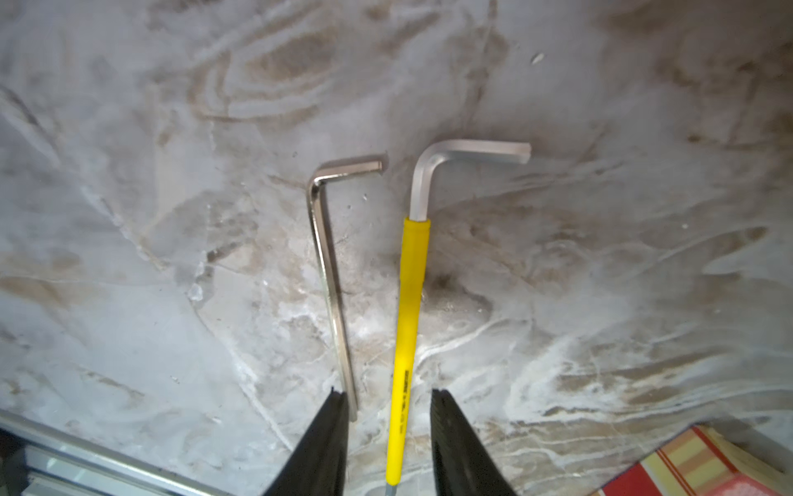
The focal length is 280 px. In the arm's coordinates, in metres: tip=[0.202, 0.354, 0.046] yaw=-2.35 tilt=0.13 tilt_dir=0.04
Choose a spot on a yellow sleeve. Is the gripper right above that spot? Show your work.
Yellow sleeve: pixel (407, 322)
Where the gripper would land: (398, 355)
Offset right in the picture ≈ 0.004 m
Offset up in the picture ≈ 0.016 m
Picture right, in the arm's axes = (cos(yaw), sin(yaw)) = (cos(-2.35), sin(-2.35)) = (-0.703, -0.711)
Picture up, in the arm's axes = (-sin(yaw), cos(yaw)) = (0.711, -0.703)
Move = offset right × picture right + offset up × picture up = 0.004 × (-0.703, -0.711) + 0.016 × (0.711, -0.703) = (0.009, -0.014) m
New position = tip + move = (0.202, 0.354) + (0.009, -0.014) = (0.211, 0.340) m
Length of the move = √(0.009² + (-0.014)²) = 0.017 m
Lined up (within 0.02 m)? 0.017 < 0.02, so yes
